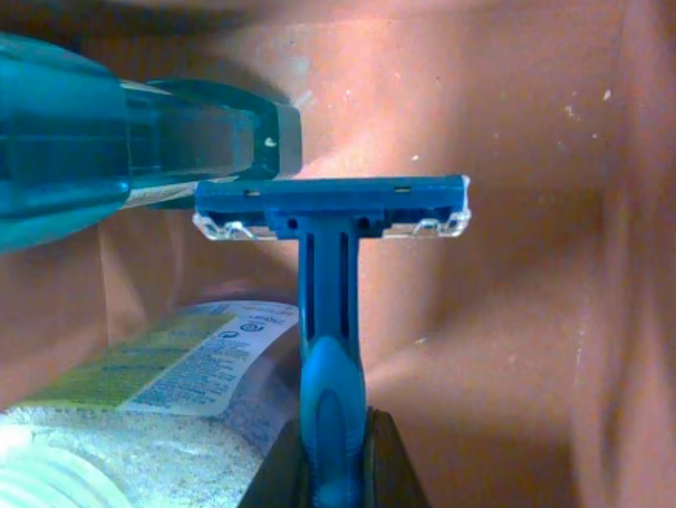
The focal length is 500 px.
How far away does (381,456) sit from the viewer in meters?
0.075

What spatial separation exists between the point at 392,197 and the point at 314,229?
15 mm

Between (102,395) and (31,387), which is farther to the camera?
(31,387)

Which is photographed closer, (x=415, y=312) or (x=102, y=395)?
(x=102, y=395)

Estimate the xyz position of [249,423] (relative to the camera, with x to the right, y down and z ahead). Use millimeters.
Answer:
(-20, 38, 110)

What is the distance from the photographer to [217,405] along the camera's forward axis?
112 mm

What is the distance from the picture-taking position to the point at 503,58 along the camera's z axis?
0.526ft

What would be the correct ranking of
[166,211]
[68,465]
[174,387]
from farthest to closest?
[166,211]
[174,387]
[68,465]

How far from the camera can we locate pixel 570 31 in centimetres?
15.4

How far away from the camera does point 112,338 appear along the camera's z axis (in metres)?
0.218

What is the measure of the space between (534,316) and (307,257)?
0.372 ft

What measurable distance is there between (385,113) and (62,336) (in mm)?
150

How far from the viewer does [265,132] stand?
0.148 m

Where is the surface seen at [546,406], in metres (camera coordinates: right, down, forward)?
(0.073, 0.053, 0.178)

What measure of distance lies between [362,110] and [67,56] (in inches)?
4.49

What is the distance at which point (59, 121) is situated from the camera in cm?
6.9

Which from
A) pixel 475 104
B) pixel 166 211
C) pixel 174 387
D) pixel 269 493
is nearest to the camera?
pixel 269 493

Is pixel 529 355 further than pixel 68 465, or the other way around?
pixel 529 355

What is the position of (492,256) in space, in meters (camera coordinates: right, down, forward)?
(0.053, 0.001, 0.173)

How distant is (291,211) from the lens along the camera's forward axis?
0.090 metres

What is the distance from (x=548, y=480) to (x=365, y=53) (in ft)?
0.537

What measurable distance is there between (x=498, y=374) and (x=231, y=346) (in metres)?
0.097

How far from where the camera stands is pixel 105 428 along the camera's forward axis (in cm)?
10.1
